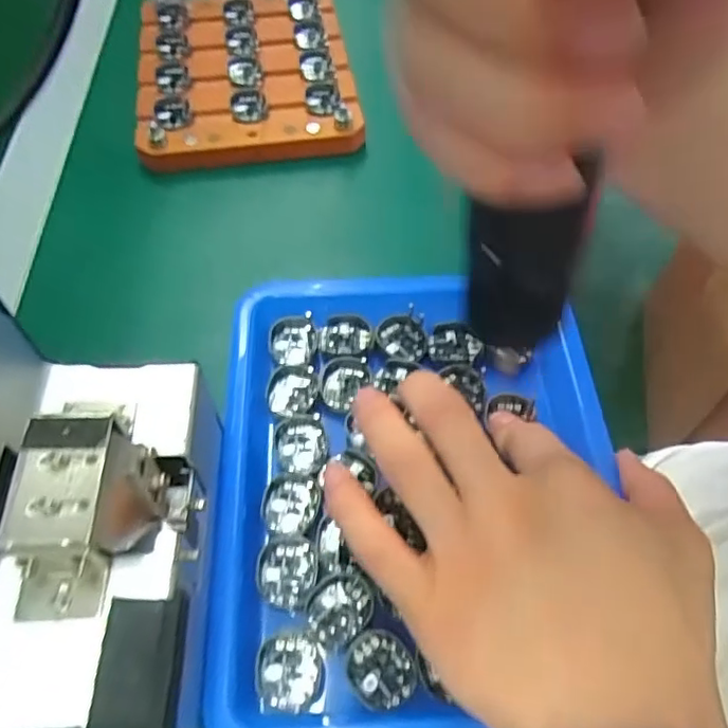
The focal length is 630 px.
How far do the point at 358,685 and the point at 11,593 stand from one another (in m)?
0.126

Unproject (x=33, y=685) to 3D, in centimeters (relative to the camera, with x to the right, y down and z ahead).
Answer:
(-9.3, 9.1, 17.9)

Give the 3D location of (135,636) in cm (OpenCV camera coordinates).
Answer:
(-6.7, 8.0, 18.7)

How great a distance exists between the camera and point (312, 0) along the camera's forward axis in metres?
0.497

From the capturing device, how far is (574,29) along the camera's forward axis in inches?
4.61

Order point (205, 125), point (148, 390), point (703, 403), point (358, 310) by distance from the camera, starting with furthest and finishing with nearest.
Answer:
point (703, 403), point (205, 125), point (358, 310), point (148, 390)

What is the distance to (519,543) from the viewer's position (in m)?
0.203

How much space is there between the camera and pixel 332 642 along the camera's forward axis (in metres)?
0.248

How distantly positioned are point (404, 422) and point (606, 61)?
14.6cm

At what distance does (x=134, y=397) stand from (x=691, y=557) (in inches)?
8.15

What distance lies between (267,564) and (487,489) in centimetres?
10.5

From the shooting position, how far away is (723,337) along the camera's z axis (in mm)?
790

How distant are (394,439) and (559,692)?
0.098 m

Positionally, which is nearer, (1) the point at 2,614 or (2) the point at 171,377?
(1) the point at 2,614

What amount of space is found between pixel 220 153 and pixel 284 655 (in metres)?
0.310

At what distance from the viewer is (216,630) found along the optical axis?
244 millimetres

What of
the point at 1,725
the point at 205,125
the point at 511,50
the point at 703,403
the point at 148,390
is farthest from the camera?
the point at 703,403

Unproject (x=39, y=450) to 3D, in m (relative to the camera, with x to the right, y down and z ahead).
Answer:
(-0.099, 0.026, 0.195)

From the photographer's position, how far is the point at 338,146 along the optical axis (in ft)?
1.383

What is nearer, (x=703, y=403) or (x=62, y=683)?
(x=62, y=683)

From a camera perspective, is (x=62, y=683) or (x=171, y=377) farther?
(x=171, y=377)

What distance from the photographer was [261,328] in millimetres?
329

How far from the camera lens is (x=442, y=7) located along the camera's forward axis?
0.126 meters
